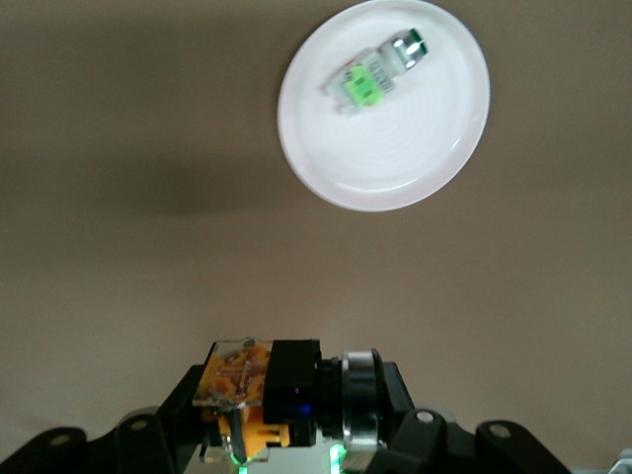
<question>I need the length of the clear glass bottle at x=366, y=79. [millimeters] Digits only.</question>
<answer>80</answer>
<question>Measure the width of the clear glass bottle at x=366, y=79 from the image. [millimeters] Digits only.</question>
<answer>38</answer>
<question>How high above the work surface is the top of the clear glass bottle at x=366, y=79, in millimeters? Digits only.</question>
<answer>30</answer>
